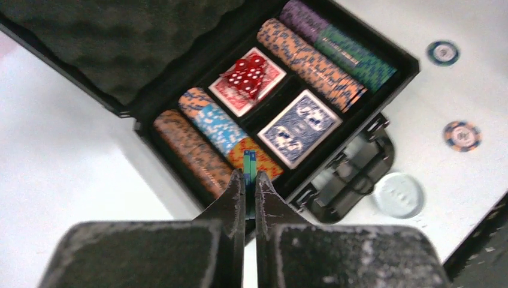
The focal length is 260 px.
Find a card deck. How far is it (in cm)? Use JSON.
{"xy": [295, 132], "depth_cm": 33.3}
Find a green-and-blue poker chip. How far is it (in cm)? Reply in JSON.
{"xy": [443, 53], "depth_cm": 36.5}
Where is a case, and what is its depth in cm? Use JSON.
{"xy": [221, 38], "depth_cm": 35.3}
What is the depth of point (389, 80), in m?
0.32
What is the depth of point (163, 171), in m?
0.37
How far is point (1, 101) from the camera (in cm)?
43.1
